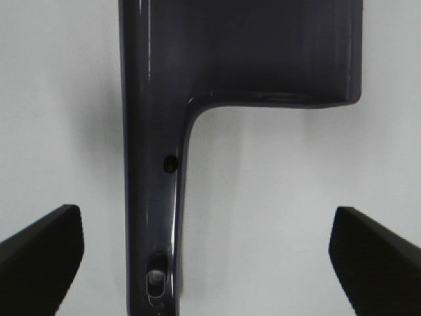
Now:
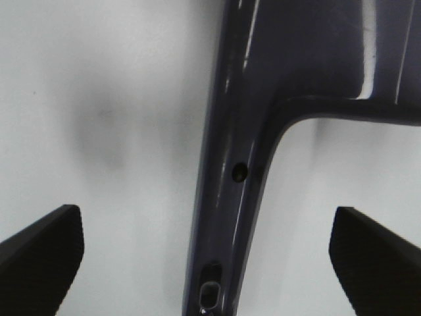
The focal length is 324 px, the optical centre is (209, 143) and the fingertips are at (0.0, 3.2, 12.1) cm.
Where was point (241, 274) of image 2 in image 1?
[180, 262]
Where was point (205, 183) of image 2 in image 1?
[129, 176]
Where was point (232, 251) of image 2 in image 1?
[173, 240]
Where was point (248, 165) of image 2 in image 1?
[177, 157]
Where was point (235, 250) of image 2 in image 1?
[175, 239]
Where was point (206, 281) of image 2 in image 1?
[150, 270]
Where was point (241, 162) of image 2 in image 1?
[171, 155]
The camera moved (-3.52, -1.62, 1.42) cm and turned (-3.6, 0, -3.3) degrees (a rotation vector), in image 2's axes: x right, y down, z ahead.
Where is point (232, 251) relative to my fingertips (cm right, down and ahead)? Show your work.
Same point in image 1: (173, 240)
Lens distortion: small
With the camera's turn undone = (173, 240) rotated by (3.6, 0, 3.3) degrees = (169, 216)
Shift in x = 169 - 232 = -63 px
Pixels from centre = 169 - 209 = -40 px
Depth = (focal length · move right - pixels from centre · move ahead) / shift = (324 · (-3.52) - (-40) · 1.42) / (-63) = (-1140.48 - (-56.8)) / (-63) = -1083.68 / (-63) = 17.2 cm
Right of the camera = (x - centre x) · depth / focal length = (232 - 209) · 17.2 / 324 = 1.2 cm
Down from the camera = (y - centre y) · depth / focal length = (251 - 143) · 17.2 / 324 = 5.7 cm
Offset = (right, down, depth) - fingertips = (1.2, 5.7, 17.2) - (0.0, 3.2, 12.1) = (1.2, 2.5, 5.1) cm
Would closing now pinch that exact spot? no
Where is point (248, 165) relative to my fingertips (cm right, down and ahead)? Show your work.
Same point in image 1: (177, 157)
Lens distortion: small
With the camera's turn undone = (177, 157) rotated by (3.6, 0, 3.3) degrees = (177, 135)
Shift in x = 177 - 248 = -71 px
Pixels from centre = 177 - 209 = -32 px
Depth = (focal length · move right - pixels from centre · move ahead) / shift = (324 · (-3.52) - (-32) · 1.42) / (-71) = (-1140.48 - (-45.44)) / (-71) = -1095.04 / (-71) = 15.4 cm
Right of the camera = (x - centre x) · depth / focal length = (248 - 209) · 15.4 / 324 = 1.9 cm
Down from the camera = (y - centre y) · depth / focal length = (165 - 143) · 15.4 / 324 = 1.0 cm
Offset = (right, down, depth) - fingertips = (1.9, 1.0, 15.4) - (0.0, 3.2, 12.1) = (1.9, -2.2, 3.3) cm
Would closing now pinch that exact spot? no
